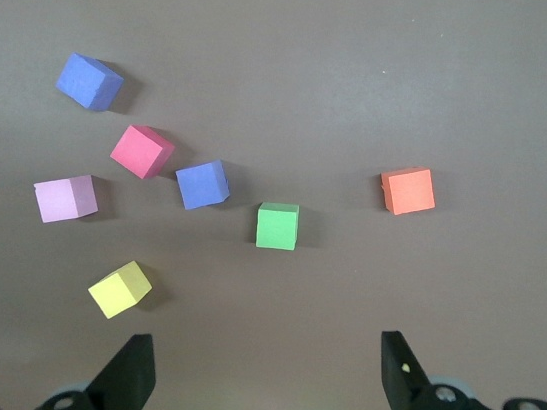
<question>which one closer to camera, the spot at pixel (x=502, y=58) or the spot at pixel (x=427, y=353)?
1: the spot at pixel (x=502, y=58) 2: the spot at pixel (x=427, y=353)</question>
<answer>1</answer>
<question>which one closer to camera, the spot at pixel (x=396, y=1) or the spot at pixel (x=392, y=305)?
1: the spot at pixel (x=392, y=305) 2: the spot at pixel (x=396, y=1)</question>
<answer>2</answer>
<question>What is the direct line distance between the spot at pixel (x=392, y=305) and the spot at pixel (x=427, y=353)?
1: 32.1 cm 2: 18.8 cm 3: 10.9 cm</question>
<answer>3</answer>
<question>Estimate depth: the spot at pixel (x=267, y=119).
1: 62.0 cm 2: 36.3 cm 3: 181.4 cm 4: 106.1 cm</question>
<answer>1</answer>
<question>Check: the spot at pixel (x=245, y=244) nearer than 100 cm to camera?
1: Yes 2: No</question>
<answer>1</answer>
